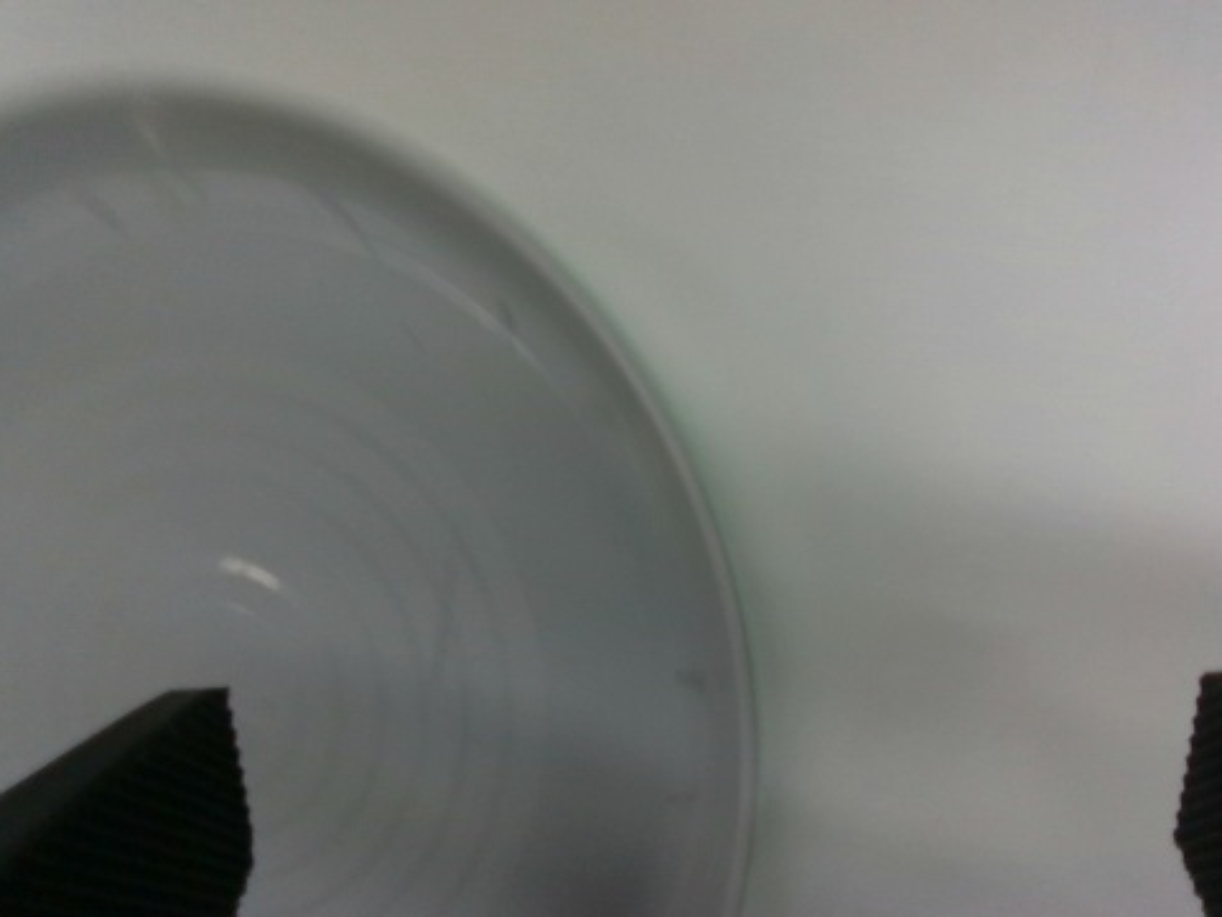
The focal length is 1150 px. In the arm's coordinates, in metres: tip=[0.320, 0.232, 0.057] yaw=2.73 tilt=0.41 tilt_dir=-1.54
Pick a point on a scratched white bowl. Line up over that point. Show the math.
Scratched white bowl: at (271, 462)
Where the gripper would land: (774, 697)
Error right in the picture ~ -0.076 m
Error up in the picture ~ 0.034 m
Picture right, in the arm's axes = (cos(yaw), sin(yaw)) = (cos(2.73), sin(2.73)) = (-0.916, 0.400)
Picture up, in the arm's axes = (-sin(yaw), cos(yaw)) = (-0.400, -0.916)
Move = error right * picture right + error up * picture up = -0.076 * (-0.916, 0.400) + 0.034 * (-0.400, -0.916) = (0.056, -0.062) m
Target = tip + move = (0.320, 0.232) + (0.056, -0.062) = (0.376, 0.170) m
Length of the move = sqrt(0.056**2 + (-0.062)**2) = 0.084 m
Lined up to begin with (within 0.02 m)? 0.084 >= 0.02, so no
